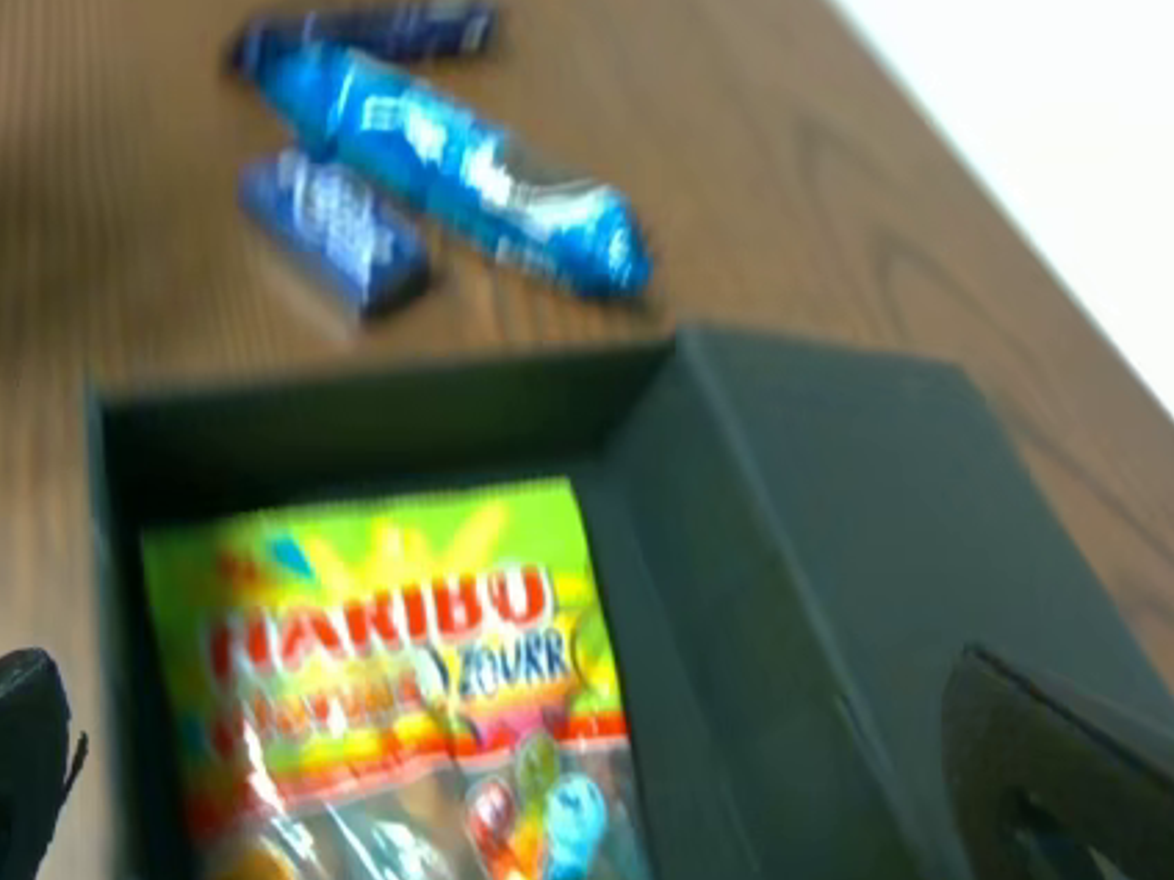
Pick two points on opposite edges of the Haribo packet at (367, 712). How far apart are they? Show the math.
Real size ≈ 13.3 cm
Endpoints: (178, 741), (616, 676)
Apparent size = √((616 − 178)² + (741 − 676)²) = 443 px
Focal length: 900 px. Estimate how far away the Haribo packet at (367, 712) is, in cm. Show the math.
Depth = focal length × real size ÷ apparent size = 900 × 13.3 ÷ 443 = 27.0 cm
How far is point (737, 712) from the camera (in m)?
0.28
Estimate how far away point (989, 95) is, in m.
0.53
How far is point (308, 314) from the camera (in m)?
0.36
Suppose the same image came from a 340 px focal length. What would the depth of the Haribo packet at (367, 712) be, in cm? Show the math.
Depth = focal length × real size ÷ apparent size = 340 × 13.3 ÷ 443 = 10.2 cm
